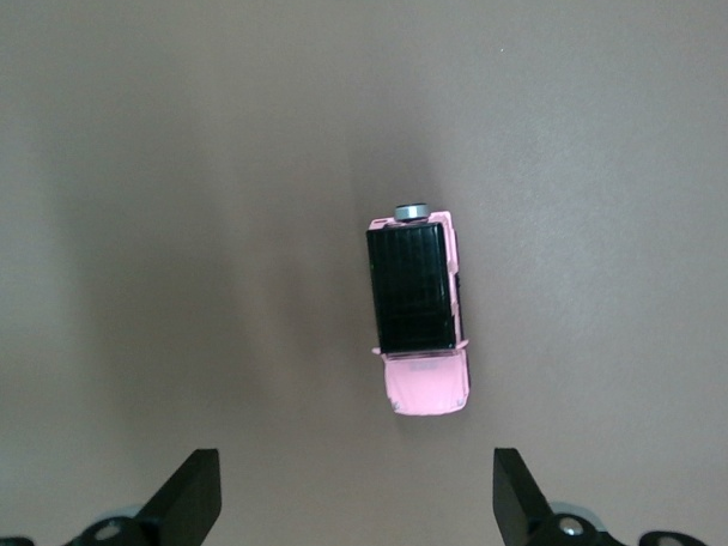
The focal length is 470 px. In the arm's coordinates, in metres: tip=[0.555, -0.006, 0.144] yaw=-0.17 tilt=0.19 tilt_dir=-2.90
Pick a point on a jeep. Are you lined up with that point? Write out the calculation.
Jeep: pixel (417, 314)
Going straight down, the gripper lands at: (402, 358)
Offset right in the picture: about 0.010 m
Offset up in the picture: about 0.028 m
Picture right, in the arm's axes = (cos(yaw), sin(yaw)) = (cos(-0.17), sin(-0.17)) = (0.986, -0.169)
Picture up, in the arm's axes = (-sin(yaw), cos(yaw)) = (0.169, 0.986)
Move = offset right * picture right + offset up * picture up = 0.010 * (0.986, -0.169) + 0.028 * (0.169, 0.986) = (0.015, 0.026) m
New position = tip + move = (0.555, -0.006) + (0.015, 0.026) = (0.570, 0.020) m
Distance to move = sqrt(0.015^2 + 0.026^2) = 0.030 m
Lined up (within 0.02 m)? 0.030 >= 0.02, so no
